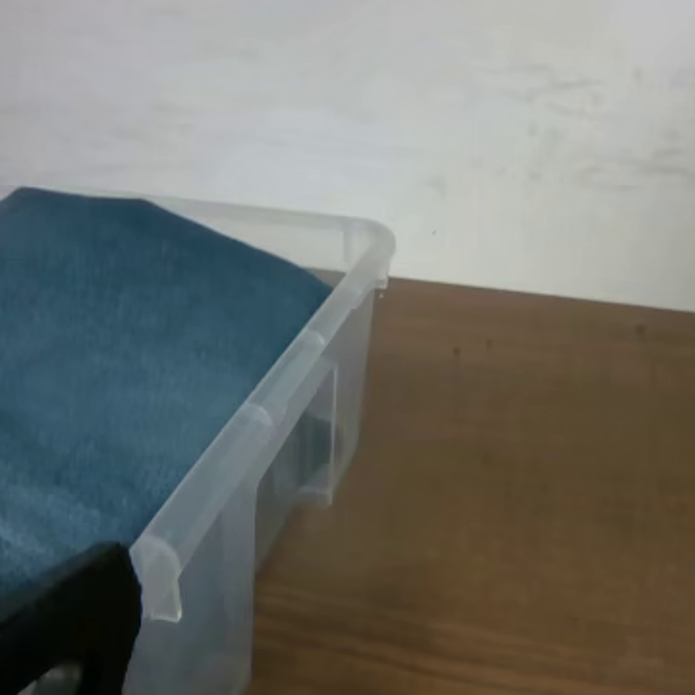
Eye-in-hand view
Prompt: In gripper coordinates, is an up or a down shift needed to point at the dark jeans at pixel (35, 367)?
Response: Down.

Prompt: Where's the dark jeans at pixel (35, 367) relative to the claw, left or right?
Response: Left.

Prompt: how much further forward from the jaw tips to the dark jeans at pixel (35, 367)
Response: 16 centimeters.

